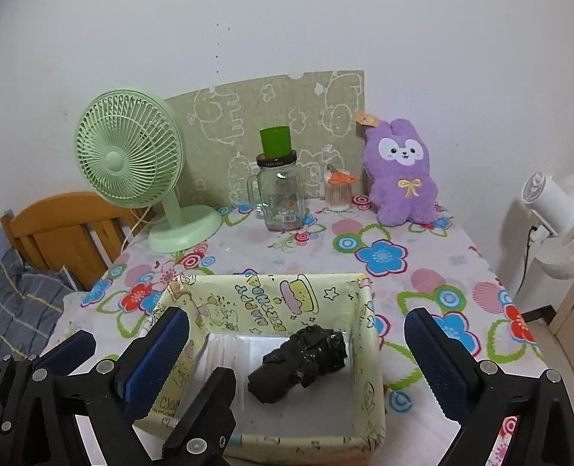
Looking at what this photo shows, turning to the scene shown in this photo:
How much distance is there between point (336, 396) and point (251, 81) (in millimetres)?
556

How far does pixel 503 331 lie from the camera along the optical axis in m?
0.231

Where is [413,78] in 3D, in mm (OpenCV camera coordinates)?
(263, -327, 449)

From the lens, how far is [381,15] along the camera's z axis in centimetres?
38.2

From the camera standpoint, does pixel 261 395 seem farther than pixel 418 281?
No

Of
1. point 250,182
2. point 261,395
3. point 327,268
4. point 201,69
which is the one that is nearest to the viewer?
point 261,395

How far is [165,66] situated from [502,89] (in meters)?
0.792

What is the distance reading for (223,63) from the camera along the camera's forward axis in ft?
1.528

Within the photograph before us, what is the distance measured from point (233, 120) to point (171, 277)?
0.347m

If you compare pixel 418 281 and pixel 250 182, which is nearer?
pixel 418 281

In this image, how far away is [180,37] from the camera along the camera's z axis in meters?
0.430

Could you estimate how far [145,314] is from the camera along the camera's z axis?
13.85 inches

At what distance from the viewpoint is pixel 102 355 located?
11.15 inches

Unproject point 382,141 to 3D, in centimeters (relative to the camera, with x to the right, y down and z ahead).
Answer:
(18.0, -17.5, 46.7)

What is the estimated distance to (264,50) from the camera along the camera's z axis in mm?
450

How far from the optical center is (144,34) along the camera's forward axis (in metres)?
0.416

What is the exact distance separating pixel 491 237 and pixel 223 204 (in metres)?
0.771
